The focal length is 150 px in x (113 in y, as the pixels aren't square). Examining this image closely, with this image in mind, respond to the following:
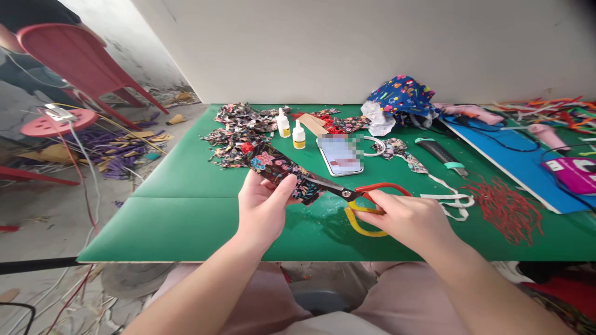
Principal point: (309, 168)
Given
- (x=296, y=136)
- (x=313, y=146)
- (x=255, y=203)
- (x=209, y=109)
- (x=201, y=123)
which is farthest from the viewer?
(x=209, y=109)

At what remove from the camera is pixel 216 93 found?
475 mm

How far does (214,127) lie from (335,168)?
1.249ft

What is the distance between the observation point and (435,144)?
377 millimetres

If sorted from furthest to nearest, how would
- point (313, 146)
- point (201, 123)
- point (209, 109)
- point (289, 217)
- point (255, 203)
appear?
point (209, 109)
point (201, 123)
point (313, 146)
point (289, 217)
point (255, 203)

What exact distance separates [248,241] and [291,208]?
12.9 centimetres

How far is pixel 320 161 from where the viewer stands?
34.9 cm

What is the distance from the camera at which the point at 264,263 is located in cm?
31.5

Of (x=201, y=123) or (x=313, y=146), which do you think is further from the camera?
(x=201, y=123)

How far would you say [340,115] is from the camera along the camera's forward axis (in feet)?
1.549

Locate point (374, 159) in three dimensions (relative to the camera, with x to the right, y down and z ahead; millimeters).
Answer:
(160, -29, 359)

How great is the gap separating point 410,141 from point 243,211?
45.4 centimetres

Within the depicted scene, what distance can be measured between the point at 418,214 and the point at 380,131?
13.62 inches

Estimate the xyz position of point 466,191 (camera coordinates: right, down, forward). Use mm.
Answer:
(323, 63, 299)

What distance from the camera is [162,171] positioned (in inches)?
12.68

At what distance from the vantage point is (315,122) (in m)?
0.436

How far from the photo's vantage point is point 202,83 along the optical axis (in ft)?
1.502

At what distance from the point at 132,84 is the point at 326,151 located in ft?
7.091

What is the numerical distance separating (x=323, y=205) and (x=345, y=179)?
91 millimetres

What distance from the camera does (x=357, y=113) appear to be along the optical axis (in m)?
0.485

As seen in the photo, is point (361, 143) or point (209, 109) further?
point (209, 109)

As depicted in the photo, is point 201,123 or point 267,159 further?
point 201,123

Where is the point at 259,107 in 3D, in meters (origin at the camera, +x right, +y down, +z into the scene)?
(-0.172, -0.279, 0.504)
